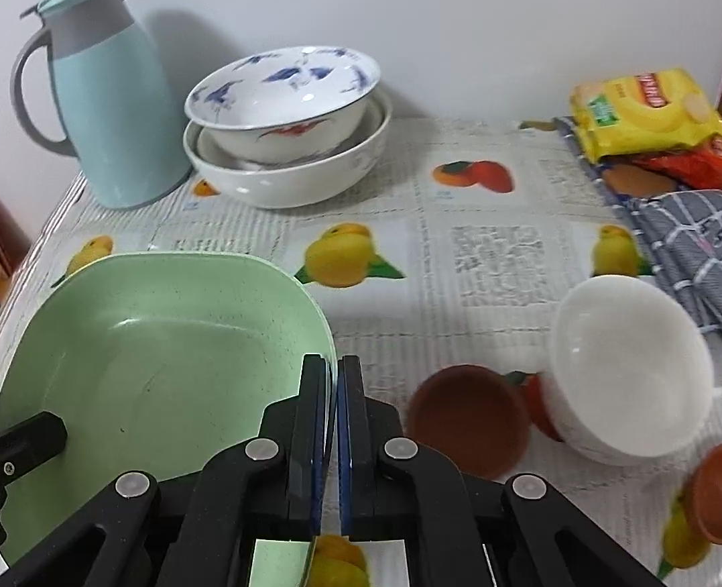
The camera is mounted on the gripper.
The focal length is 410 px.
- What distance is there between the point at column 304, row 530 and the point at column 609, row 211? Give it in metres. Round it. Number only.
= 0.41
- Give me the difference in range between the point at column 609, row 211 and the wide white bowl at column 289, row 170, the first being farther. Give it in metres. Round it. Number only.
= 0.06
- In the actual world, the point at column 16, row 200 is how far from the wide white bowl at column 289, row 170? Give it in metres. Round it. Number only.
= 0.59
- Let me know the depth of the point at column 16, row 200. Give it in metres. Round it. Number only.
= 0.52
